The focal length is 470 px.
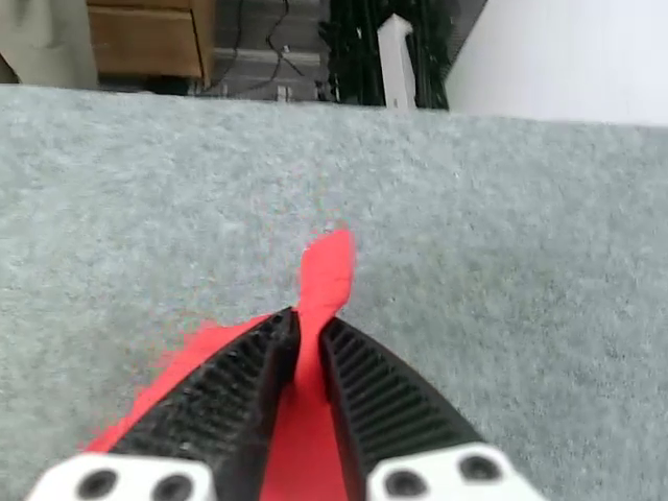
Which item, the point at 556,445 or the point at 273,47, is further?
the point at 273,47

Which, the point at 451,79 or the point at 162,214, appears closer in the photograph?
the point at 162,214

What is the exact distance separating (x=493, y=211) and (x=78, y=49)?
0.744 m

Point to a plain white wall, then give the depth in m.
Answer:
[565, 52], 0.648 m

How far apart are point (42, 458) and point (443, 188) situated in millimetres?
307

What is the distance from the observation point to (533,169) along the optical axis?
366 millimetres

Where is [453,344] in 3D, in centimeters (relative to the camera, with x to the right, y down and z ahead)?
(8.2, 6.5, 31.2)

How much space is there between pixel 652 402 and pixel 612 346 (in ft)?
0.139

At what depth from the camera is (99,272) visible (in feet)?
1.006

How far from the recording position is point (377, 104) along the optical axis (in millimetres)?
1066

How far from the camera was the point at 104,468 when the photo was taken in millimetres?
74

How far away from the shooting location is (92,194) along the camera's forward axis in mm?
325

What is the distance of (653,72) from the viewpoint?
50.8 centimetres

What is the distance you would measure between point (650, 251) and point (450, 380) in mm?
184

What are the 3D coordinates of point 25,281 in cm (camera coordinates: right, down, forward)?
(-19.1, 2.3, 30.1)

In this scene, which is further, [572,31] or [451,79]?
[451,79]

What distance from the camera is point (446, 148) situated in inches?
14.39

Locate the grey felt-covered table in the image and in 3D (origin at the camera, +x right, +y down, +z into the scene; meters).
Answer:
(542, 209), at (0.159, -0.027, 0.354)

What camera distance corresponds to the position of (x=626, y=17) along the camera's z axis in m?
0.535
